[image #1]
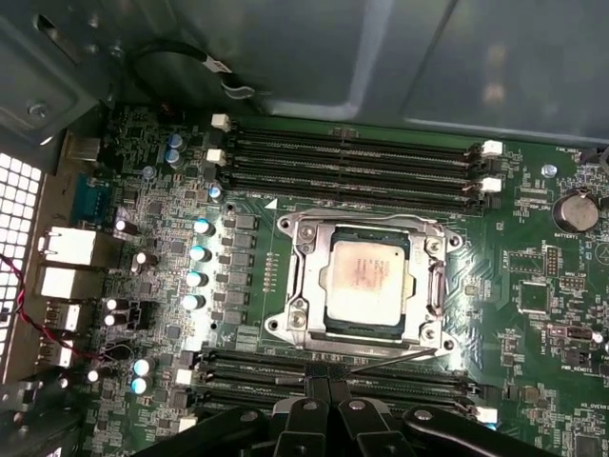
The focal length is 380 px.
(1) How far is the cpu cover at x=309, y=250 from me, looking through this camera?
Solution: approx. 8.0 inches
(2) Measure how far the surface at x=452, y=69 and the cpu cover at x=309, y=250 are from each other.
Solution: approx. 4.3 inches
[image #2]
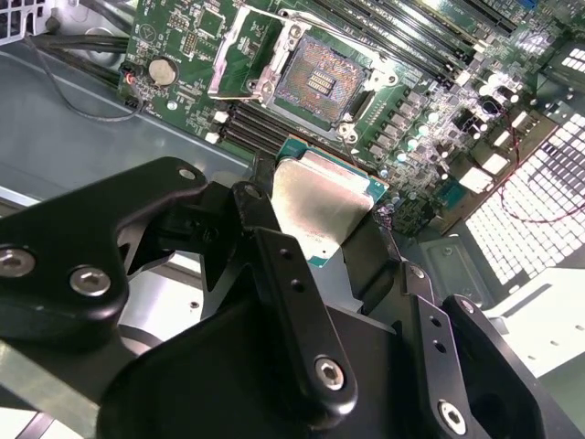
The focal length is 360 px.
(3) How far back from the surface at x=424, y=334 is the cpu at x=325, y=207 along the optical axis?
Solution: approx. 2.3 inches
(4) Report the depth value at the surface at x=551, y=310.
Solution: approx. 18.6 inches
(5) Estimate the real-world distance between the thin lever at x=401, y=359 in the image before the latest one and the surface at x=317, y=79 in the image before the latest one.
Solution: approx. 5.9 inches
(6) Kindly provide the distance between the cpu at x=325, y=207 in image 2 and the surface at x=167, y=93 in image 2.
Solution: approx. 8.3 inches
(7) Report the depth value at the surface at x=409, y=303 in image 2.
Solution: approx. 3.9 inches
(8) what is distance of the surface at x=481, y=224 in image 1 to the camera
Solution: approx. 8.2 inches
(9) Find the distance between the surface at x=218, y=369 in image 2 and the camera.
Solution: approx. 2.5 inches
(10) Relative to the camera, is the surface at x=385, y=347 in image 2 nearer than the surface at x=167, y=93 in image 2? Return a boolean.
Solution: true
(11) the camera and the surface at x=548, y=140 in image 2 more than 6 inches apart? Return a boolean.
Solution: true
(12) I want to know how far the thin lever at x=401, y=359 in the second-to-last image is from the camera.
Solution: approx. 7.8 inches
